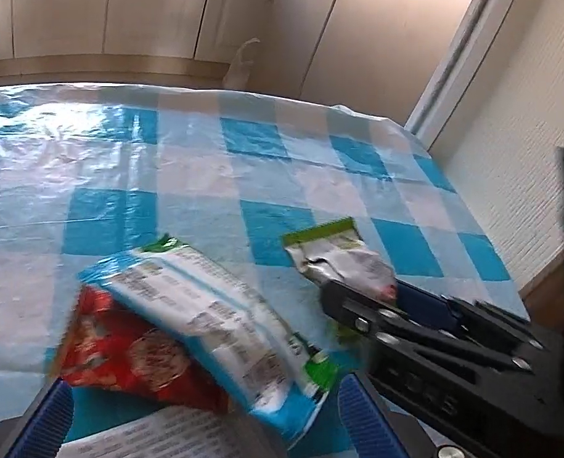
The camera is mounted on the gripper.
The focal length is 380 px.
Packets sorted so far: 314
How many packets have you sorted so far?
314 packets
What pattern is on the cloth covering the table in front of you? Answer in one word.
Checkered
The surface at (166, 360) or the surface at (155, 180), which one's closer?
surface at (166, 360)
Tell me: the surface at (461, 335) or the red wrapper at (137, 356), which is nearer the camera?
red wrapper at (137, 356)
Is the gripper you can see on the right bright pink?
No, it's black.
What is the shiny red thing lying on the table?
It is a red packet or wrapper.
